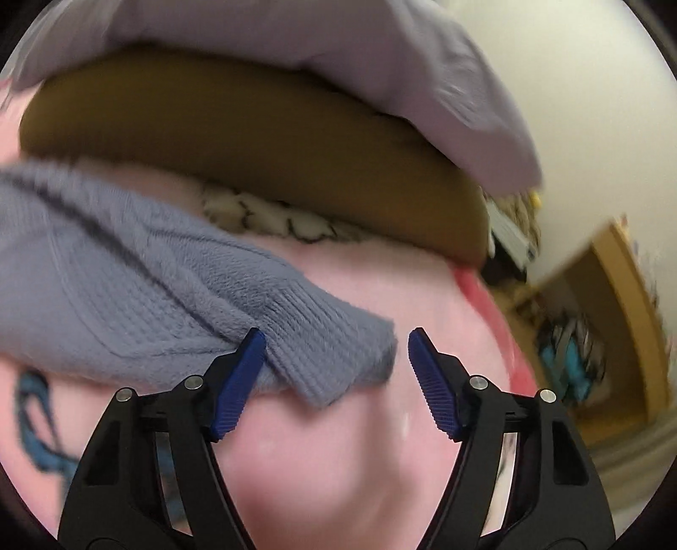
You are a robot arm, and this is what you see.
- the pale lilac pillow near 338,55 depth value: 0.106 meters
- relative depth the brown cushion near 253,140 wrt the point at 293,309: 0.027 meters
- the point at 300,139 depth (from camera): 0.147 meters
- range to the point at 418,237: 0.219 meters
